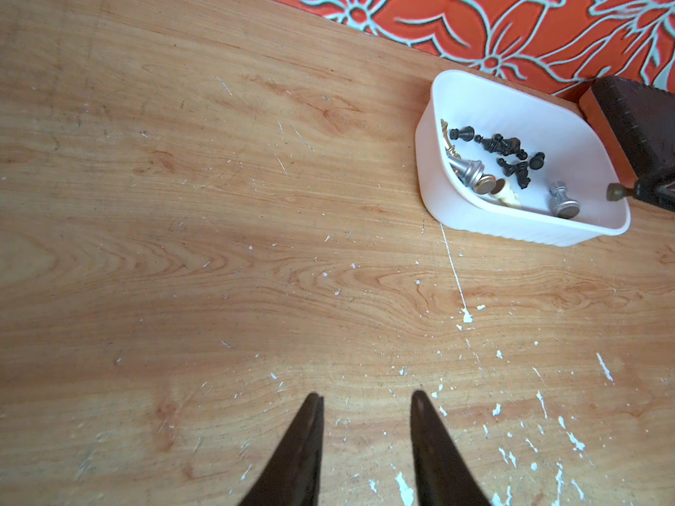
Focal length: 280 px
Are the camera and the surface at (116, 305) separated by more than 400 millimeters? Reply YES or NO.
NO
Estimate depth: the surface at (189, 407). Use millimeters.
194 millimeters
Estimate how far from the lens the surface at (120, 384) is. Use millimeters.
190 millimeters
How far does the camera sit from the surface at (407, 35) in millimeters?
410 millimeters
What depth does the camera see the surface at (101, 118) at in millimeters?
248 millimeters
